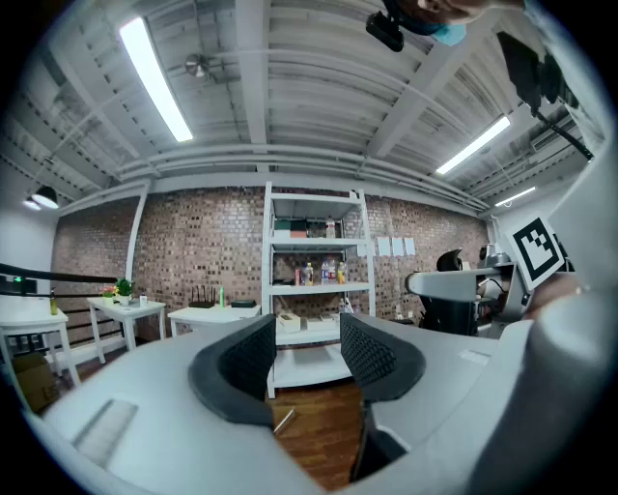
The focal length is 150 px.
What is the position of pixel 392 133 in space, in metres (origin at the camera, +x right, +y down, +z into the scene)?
(1.008, -1.384, 1.398)

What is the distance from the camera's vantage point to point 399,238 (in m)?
2.24

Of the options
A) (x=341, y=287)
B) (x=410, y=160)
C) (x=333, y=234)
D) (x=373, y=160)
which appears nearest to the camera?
(x=341, y=287)

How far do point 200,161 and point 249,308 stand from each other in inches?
74.55

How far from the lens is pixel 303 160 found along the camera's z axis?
5.644ft

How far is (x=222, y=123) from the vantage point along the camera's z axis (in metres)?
1.34

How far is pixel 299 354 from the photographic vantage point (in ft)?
4.83

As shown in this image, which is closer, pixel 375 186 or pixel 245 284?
pixel 245 284

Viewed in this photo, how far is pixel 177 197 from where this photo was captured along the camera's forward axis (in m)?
1.63

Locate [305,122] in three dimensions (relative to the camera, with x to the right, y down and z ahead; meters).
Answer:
(-0.063, -1.580, 1.535)

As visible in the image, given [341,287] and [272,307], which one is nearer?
[341,287]

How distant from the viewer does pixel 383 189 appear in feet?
7.73

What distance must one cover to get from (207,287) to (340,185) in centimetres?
236.0

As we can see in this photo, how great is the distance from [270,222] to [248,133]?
1272 millimetres

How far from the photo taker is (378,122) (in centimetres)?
148.5

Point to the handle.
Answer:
(282,421)

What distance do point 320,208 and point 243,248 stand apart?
3.448 feet

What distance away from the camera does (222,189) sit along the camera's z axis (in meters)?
1.79
